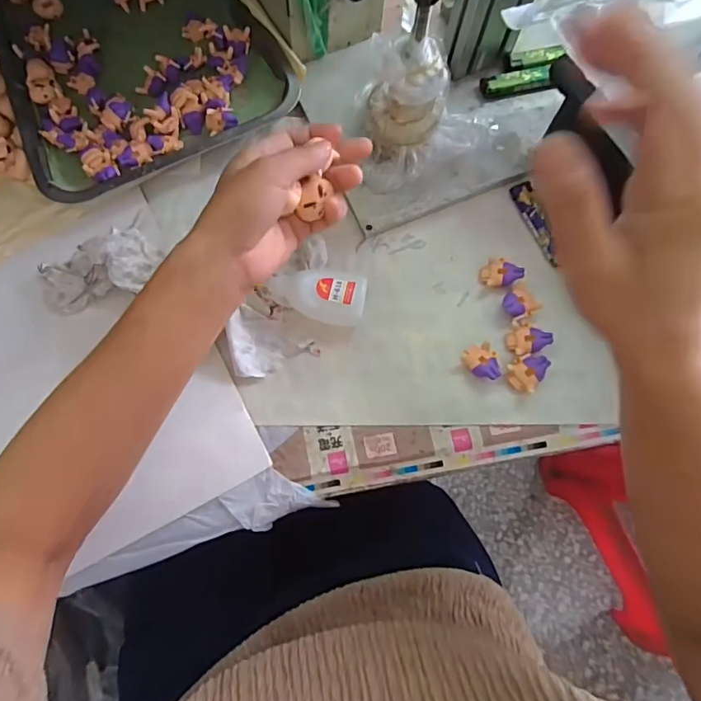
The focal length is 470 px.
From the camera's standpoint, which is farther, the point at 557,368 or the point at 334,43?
the point at 334,43

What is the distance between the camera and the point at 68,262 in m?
0.39

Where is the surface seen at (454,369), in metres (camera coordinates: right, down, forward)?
(0.080, 0.012, 0.394)

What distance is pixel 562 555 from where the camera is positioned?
103.4 cm

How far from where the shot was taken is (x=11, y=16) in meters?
0.42

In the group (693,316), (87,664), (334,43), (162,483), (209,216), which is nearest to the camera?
(693,316)

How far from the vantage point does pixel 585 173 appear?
195 mm

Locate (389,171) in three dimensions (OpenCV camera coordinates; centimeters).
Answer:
(3.4, -16.1, 40.8)

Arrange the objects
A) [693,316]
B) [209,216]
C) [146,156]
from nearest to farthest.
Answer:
[693,316] → [209,216] → [146,156]

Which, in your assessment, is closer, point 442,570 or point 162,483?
point 162,483

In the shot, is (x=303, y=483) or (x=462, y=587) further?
(x=462, y=587)

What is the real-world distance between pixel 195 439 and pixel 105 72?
14.84 inches

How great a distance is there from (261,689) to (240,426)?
17.1 centimetres

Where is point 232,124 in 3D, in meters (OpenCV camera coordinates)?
(-0.111, -0.213, 0.406)

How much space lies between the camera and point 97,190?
385mm

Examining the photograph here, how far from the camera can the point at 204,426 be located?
1.206 ft

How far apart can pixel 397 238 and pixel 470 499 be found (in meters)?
0.76

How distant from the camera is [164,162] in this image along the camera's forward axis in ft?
1.30

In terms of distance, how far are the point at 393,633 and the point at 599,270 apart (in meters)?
0.28

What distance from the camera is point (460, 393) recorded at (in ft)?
1.29

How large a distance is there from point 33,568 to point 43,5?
0.53 metres

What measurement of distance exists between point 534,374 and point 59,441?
33.3cm

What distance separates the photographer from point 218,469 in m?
0.37
